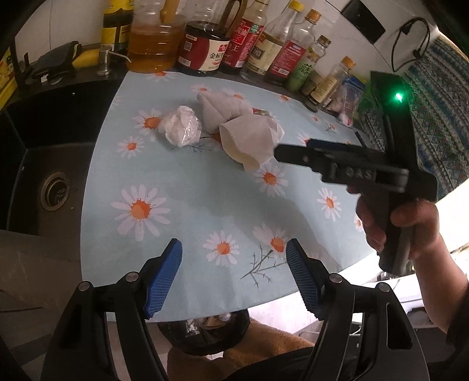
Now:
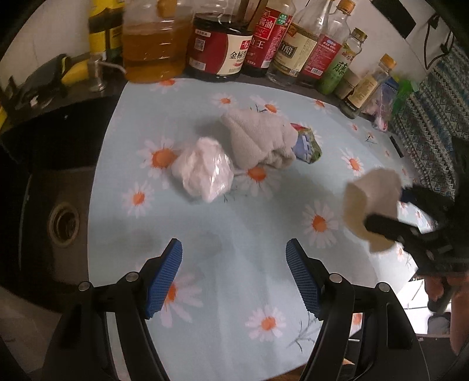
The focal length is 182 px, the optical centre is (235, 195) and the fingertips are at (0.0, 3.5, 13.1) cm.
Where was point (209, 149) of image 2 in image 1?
[185, 113]
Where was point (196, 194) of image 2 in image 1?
[174, 142]
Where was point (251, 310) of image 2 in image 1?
[208, 233]
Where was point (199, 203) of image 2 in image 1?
[175, 151]
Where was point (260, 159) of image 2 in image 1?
[221, 122]
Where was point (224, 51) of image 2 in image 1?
[206, 52]
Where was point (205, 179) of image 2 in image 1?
[181, 130]
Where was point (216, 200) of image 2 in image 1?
[187, 149]
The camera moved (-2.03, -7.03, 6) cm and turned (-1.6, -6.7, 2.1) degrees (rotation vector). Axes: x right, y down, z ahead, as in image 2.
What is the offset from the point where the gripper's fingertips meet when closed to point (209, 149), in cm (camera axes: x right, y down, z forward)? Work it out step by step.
Same point in image 1: (185, 113)
Lens distortion: too large to triangulate
Depth by eye ≈ 15.3 cm
Right of the camera ≈ -2.3 cm
Down from the camera ≈ -4.0 cm
Offset = (right, down, depth) - fingertips = (-2.3, -4.0, 15.3) - (0.0, 3.5, 13.1) = (-2.3, -7.5, 2.2) cm
Would the fingertips close on that exact spot? no
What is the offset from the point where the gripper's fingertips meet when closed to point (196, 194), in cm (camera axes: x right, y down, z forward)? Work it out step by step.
Same point in image 1: (174, 142)
Lens distortion: too large to triangulate
Depth by eye ≈ 15.6 cm
Right of the camera = (x - centre x) · depth / focal length = (196 - 235) · 15.6 / 182 = -3.3 cm
Down from the camera = (y - centre y) · depth / focal length = (194 - 195) · 15.6 / 182 = -0.1 cm
Offset = (right, down, depth) - fingertips = (-3.3, -0.1, 15.6) - (0.0, 3.5, 13.1) = (-3.3, -3.6, 2.5) cm
Would the fingertips close on that exact spot? no
